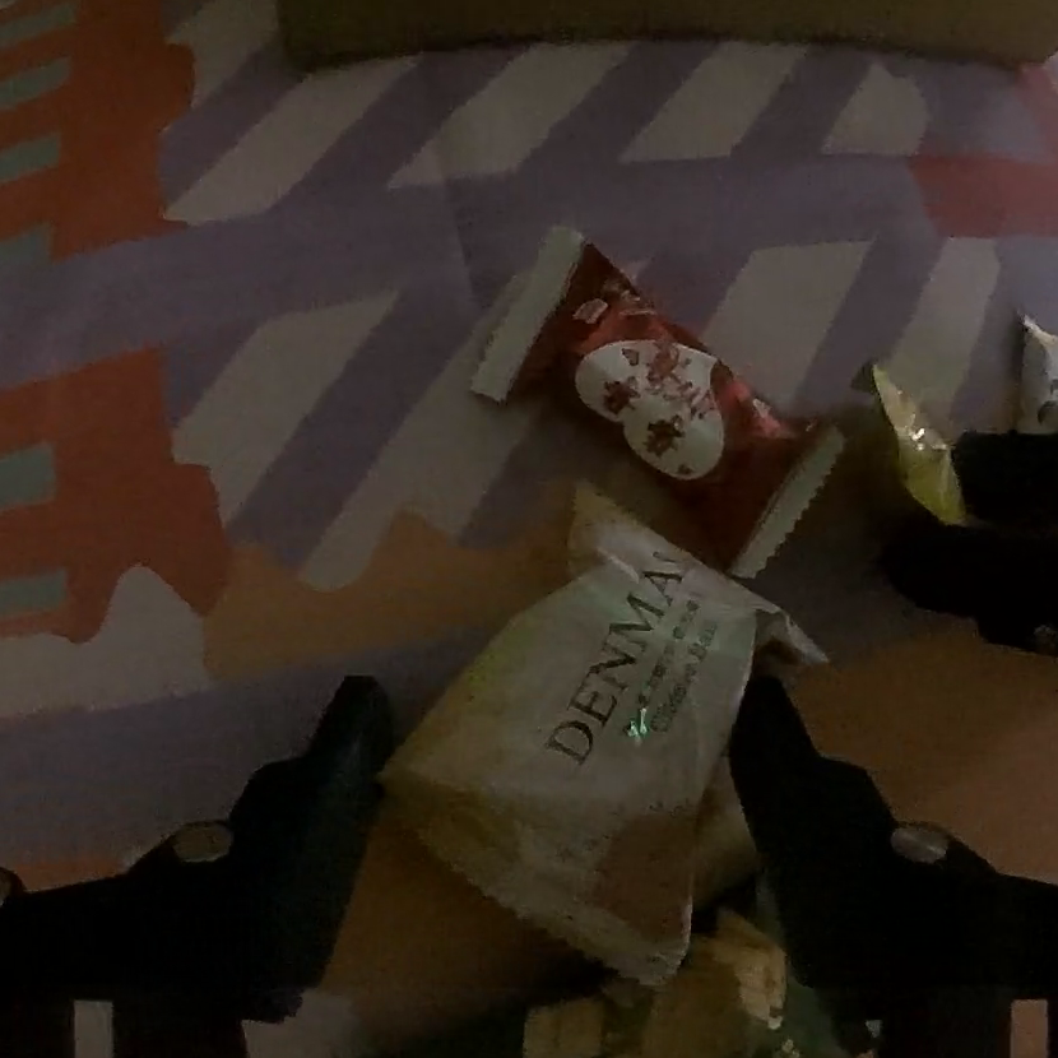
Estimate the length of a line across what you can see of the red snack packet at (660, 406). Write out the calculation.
True span ~ 6.4 cm
Opposite edges: (513, 302), (803, 507)
Span in the image = sqrt((803 - 513)**2 + (507 - 302)**2) = 355 px
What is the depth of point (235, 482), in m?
0.128
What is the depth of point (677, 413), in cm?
12.5
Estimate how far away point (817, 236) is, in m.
0.162
